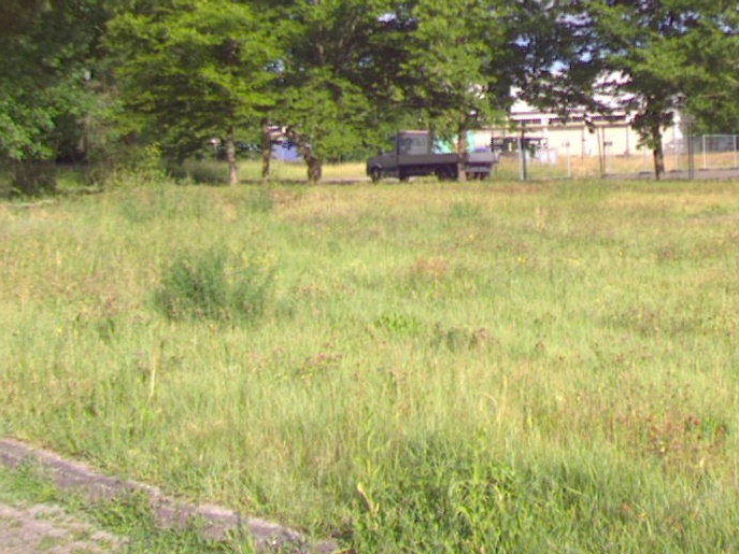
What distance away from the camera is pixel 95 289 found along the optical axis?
10.1m

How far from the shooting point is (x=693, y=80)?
24.2 m

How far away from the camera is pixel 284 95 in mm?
35093

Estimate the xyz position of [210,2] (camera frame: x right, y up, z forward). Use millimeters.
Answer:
(-5136, 8657, 34787)

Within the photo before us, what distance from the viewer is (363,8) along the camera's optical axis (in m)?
32.0

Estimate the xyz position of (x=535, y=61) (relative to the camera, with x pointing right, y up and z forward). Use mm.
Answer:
(5369, 6724, 33880)

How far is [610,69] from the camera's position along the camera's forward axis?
29.2m

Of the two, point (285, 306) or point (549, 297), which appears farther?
point (549, 297)

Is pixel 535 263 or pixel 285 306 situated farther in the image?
pixel 535 263

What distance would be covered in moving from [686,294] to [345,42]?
28.7 m

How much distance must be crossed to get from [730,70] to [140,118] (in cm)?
1914

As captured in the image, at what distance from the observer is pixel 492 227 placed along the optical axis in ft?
54.2

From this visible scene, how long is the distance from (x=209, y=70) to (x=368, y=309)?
24.6m

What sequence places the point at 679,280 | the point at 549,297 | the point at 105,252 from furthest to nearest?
1. the point at 105,252
2. the point at 679,280
3. the point at 549,297

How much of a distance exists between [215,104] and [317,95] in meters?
3.20

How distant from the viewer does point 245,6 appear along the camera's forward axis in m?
37.1

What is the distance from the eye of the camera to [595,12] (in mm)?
27429

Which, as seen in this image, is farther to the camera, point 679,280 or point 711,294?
point 679,280

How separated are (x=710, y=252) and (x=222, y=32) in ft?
70.4

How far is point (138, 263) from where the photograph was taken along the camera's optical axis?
11.7m

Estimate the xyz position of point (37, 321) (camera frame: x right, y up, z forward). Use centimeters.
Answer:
(-256, -31, 882)

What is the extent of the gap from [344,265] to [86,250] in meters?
2.93

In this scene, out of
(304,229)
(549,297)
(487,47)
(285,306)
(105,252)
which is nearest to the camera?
(285,306)
